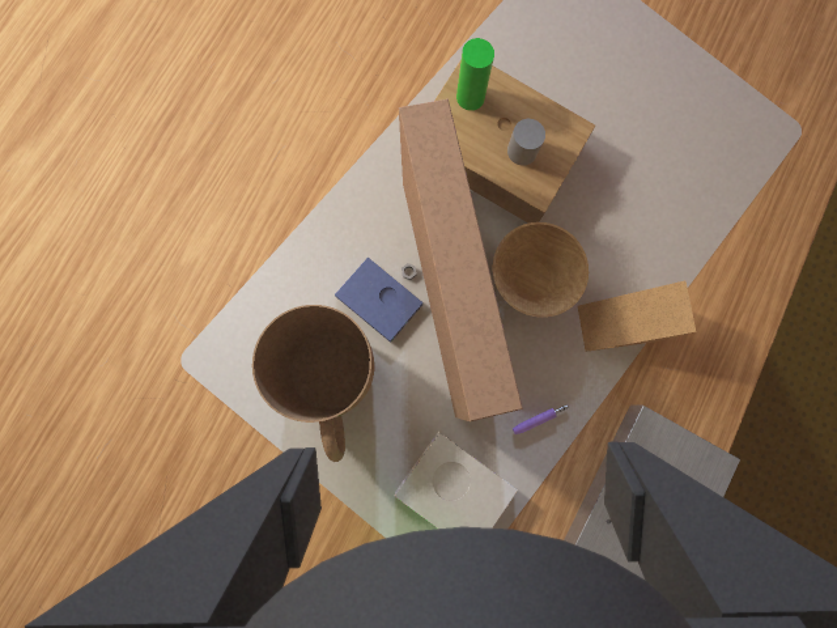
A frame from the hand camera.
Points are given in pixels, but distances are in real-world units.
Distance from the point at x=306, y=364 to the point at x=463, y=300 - 19 cm
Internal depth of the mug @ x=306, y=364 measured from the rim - 10 cm
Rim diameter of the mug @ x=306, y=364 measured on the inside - 8 cm
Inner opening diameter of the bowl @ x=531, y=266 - 8 cm
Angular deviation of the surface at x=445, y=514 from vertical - 90°
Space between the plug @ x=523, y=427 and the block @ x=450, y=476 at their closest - 4 cm
